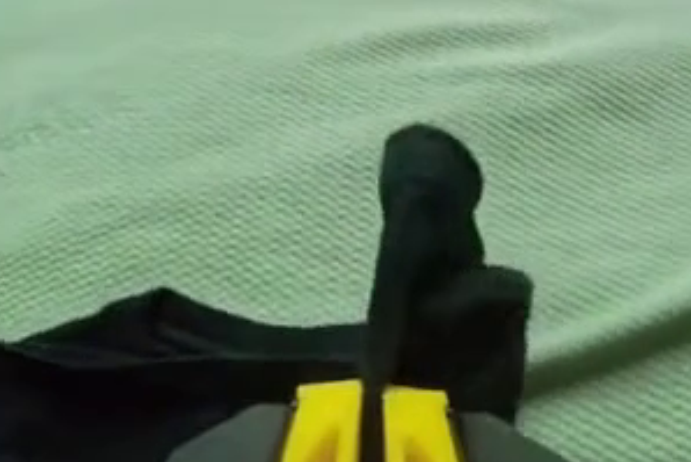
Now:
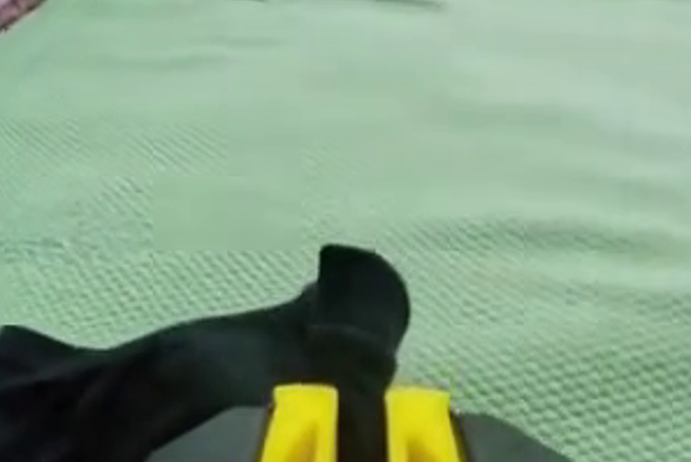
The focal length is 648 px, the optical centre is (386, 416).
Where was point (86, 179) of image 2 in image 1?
[51, 71]
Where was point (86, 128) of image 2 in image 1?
[35, 31]
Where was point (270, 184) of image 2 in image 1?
[207, 41]
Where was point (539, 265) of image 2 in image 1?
[429, 62]
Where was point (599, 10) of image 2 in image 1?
out of view
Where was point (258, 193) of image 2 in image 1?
[199, 50]
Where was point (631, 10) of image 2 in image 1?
out of view
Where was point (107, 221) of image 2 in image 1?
[81, 98]
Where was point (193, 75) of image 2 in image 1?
out of view
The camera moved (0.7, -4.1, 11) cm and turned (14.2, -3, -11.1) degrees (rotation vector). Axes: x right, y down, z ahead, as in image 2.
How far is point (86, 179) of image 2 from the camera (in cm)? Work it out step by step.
In image 1: (51, 71)
Lens distortion: too large to triangulate
Estimated depth ≈ 38.3 cm
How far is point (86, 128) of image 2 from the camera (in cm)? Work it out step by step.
In image 1: (35, 31)
Lens distortion: too large to triangulate
Estimated depth ≈ 42.5 cm
